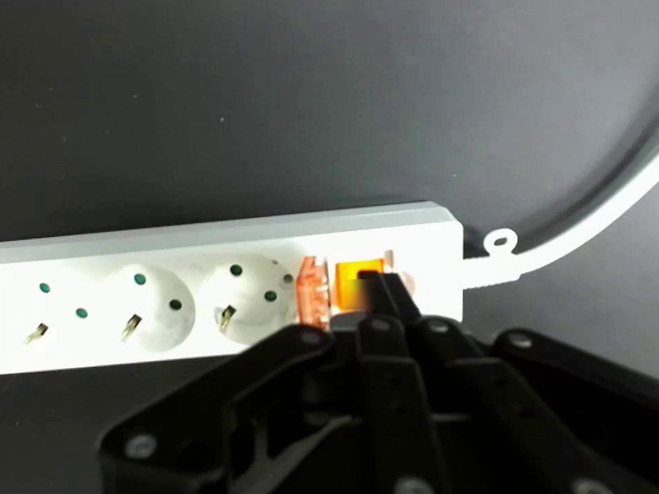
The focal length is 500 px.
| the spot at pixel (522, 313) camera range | 24.8 cm |
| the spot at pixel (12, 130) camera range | 20.7 cm |
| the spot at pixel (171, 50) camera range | 20.3 cm |
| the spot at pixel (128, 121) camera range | 21.0 cm |
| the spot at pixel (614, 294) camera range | 24.8 cm |
